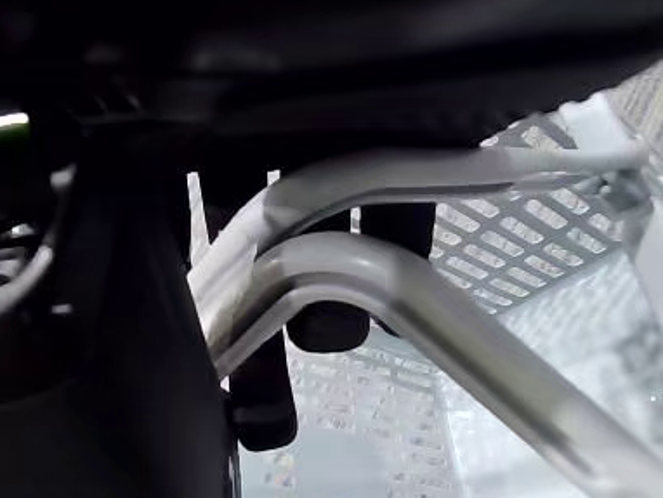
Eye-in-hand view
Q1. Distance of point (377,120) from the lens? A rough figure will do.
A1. 63 millimeters.

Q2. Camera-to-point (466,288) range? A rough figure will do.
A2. 307 millimeters.

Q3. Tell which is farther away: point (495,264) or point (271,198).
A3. Point (495,264).

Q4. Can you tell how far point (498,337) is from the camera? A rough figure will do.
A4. 87 millimeters.

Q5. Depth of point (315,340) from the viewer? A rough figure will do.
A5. 127 millimeters.

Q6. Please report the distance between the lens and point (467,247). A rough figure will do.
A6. 284 millimeters.

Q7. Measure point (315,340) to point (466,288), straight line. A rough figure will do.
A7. 197 millimeters.

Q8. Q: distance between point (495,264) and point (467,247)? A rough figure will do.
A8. 23 millimeters.

